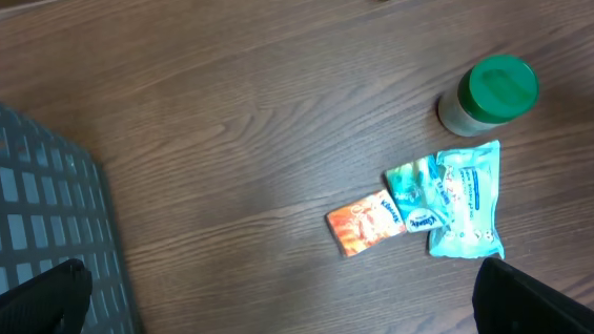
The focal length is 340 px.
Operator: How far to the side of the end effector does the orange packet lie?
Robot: 103 millimetres to the right.
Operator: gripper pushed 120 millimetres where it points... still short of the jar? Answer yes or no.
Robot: Yes.
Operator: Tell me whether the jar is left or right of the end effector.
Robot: Right.
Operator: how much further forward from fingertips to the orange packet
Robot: 235 millimetres.
